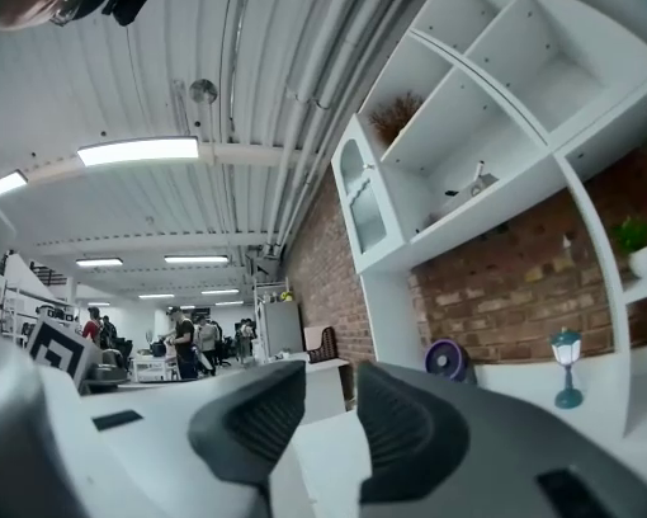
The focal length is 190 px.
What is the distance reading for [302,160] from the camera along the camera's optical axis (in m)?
1.670

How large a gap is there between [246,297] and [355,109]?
5092 mm

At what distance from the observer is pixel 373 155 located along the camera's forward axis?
636 millimetres

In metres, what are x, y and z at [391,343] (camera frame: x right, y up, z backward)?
(0.269, -0.336, -0.697)

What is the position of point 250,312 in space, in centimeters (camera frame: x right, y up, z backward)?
(-208.2, -152.7, -515.9)

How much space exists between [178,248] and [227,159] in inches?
94.96

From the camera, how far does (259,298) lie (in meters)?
3.230

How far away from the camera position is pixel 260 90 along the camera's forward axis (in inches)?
50.72

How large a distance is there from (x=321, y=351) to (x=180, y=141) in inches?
84.93

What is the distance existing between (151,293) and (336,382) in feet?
21.095

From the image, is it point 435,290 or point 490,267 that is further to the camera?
point 435,290

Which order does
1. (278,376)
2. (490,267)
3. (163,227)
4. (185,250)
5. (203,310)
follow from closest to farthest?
(278,376) < (490,267) < (163,227) < (185,250) < (203,310)

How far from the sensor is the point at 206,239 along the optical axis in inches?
126.34

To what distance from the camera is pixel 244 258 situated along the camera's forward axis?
14.167 feet

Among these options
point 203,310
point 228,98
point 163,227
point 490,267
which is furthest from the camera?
point 203,310

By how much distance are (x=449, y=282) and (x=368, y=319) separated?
676 millimetres

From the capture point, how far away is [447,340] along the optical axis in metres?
0.557

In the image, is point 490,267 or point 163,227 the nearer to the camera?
point 490,267

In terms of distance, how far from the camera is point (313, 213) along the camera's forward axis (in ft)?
7.323

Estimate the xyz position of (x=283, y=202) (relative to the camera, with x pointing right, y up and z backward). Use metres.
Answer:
(-0.548, 0.774, -2.549)

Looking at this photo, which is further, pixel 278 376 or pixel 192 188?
pixel 192 188

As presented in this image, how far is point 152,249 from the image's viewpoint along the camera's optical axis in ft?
9.561

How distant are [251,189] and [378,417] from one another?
276.1 cm
